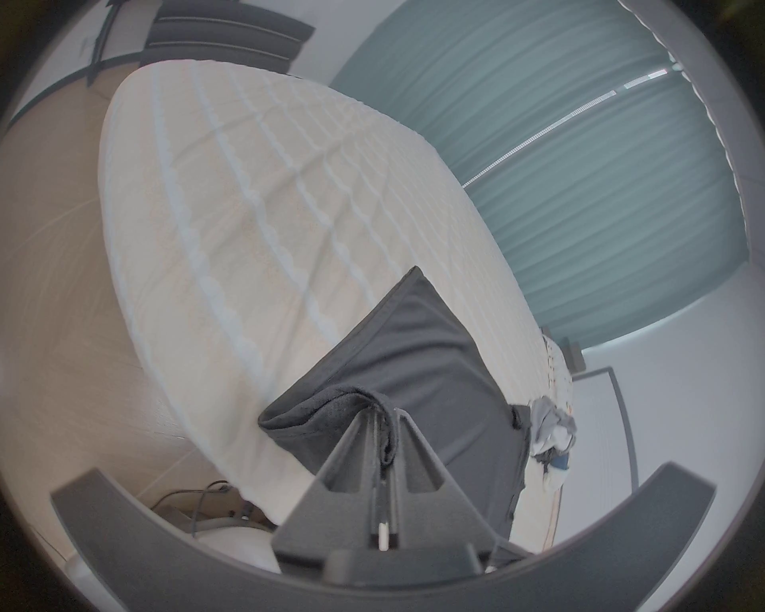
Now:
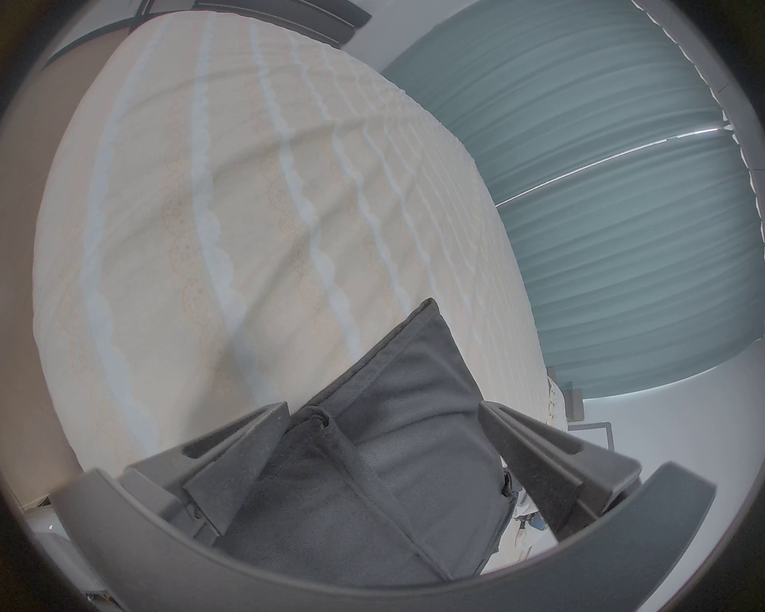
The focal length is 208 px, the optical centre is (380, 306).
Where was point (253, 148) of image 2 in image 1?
[279, 180]
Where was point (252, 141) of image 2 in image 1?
[276, 175]
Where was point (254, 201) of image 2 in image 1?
[291, 215]
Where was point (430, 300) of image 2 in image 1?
[415, 267]
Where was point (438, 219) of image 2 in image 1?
[410, 209]
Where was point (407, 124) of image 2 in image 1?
[372, 134]
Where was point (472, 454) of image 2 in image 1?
[474, 382]
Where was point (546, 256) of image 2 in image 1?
[518, 224]
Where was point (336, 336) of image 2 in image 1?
[359, 291]
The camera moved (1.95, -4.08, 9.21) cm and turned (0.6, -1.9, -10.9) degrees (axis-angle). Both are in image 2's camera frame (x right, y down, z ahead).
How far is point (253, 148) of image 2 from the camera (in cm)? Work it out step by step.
In image 1: (279, 180)
Lens distortion: too large to triangulate
Depth by eye ≈ 12.8 cm
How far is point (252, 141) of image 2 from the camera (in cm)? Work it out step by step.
In image 1: (276, 175)
Lens distortion: too large to triangulate
Depth by eye ≈ 12.8 cm
